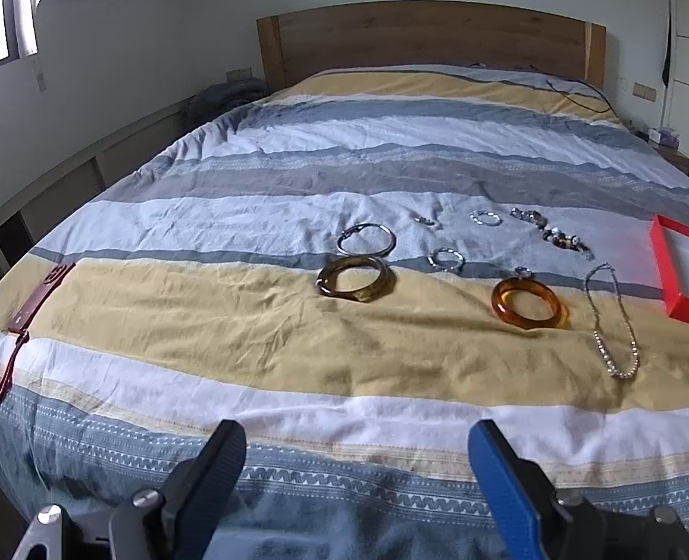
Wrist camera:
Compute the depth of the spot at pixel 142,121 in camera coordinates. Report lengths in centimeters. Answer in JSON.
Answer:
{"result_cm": 154.1}
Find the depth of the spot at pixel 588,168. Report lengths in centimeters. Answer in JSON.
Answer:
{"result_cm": 63.9}
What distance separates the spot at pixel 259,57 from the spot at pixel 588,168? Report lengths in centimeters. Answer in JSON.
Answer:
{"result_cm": 188.8}
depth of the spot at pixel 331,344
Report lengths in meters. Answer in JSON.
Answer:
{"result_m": 0.315}
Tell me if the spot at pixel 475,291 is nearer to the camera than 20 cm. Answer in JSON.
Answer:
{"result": false}
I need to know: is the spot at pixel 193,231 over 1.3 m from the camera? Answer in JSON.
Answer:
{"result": false}
